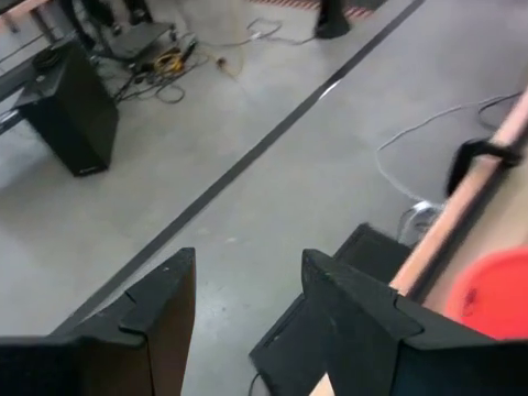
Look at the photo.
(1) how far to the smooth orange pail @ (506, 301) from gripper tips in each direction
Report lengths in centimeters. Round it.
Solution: The smooth orange pail @ (506, 301) is 29 cm to the right, 17 cm down and 22 cm forward.
